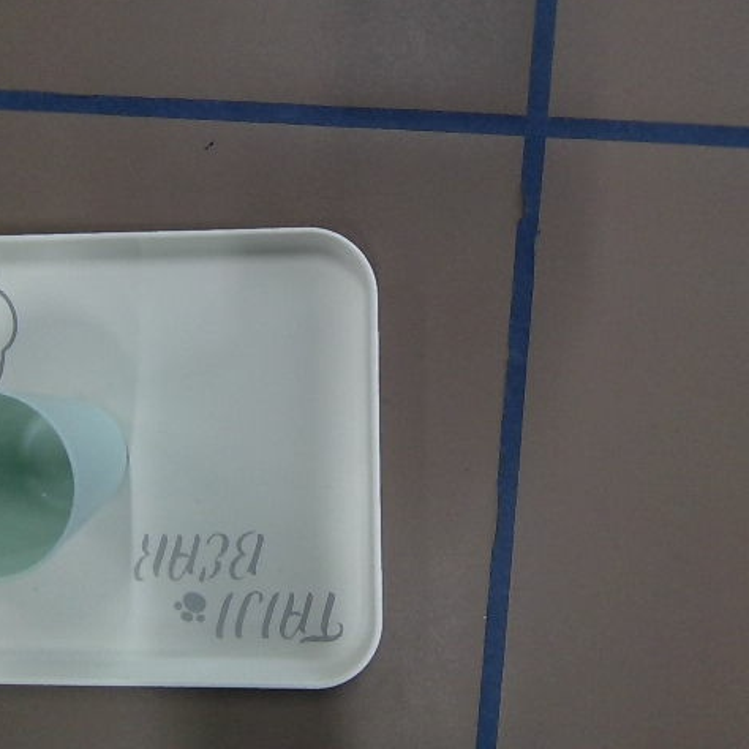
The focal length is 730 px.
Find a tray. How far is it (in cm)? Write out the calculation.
Pixel: (226, 571)
Edges: (110, 233), (110, 683)
Apparent size = 683 − 233 = 450 px
Physical size ≈ 22.3 cm
Distance = focal length × physical size ÷ apparent size = 730 × 22.3 ÷ 450 = 36.2 cm
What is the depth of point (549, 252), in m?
0.353
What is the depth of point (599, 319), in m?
0.353
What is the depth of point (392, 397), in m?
0.357
